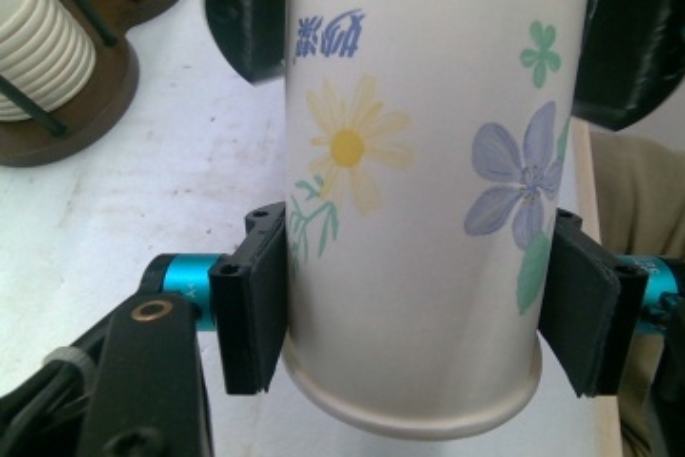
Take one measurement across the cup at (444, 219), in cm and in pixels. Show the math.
True size ≈ 4.4 cm
Edge pixels: (289, 218), (553, 220)
Size in pixels = √((553 − 289)² + (220 − 218)²) = 264 px
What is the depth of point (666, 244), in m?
0.299
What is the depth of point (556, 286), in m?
0.079
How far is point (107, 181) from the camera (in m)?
0.221
